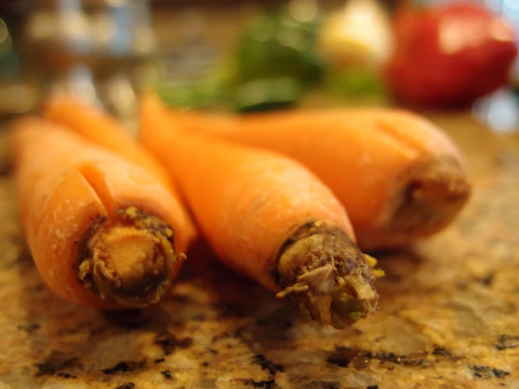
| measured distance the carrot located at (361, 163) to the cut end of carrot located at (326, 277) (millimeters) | 55 |
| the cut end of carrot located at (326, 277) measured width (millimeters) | 17 |
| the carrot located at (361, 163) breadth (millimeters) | 36 |
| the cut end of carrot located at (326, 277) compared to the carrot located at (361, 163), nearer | cut end of carrot |
